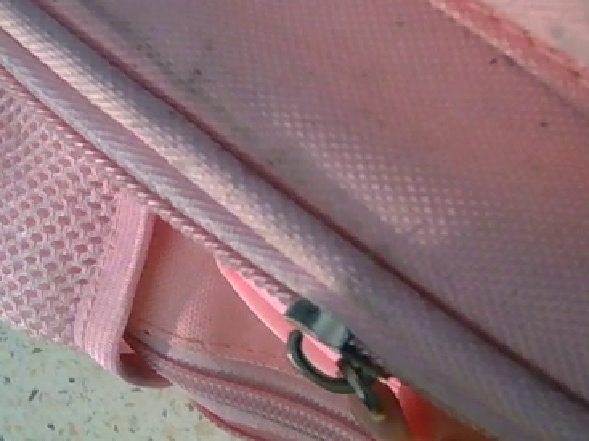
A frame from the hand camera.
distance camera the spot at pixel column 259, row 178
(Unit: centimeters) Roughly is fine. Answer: 7 centimeters.
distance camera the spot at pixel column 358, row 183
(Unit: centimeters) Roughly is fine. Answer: 7 centimeters.
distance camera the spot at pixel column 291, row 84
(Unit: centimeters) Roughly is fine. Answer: 7 centimeters.
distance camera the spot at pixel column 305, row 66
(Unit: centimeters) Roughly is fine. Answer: 7 centimeters.
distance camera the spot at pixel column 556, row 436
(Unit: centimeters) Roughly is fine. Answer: 6 centimeters.
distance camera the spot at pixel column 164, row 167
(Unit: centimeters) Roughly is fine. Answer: 7 centimeters.
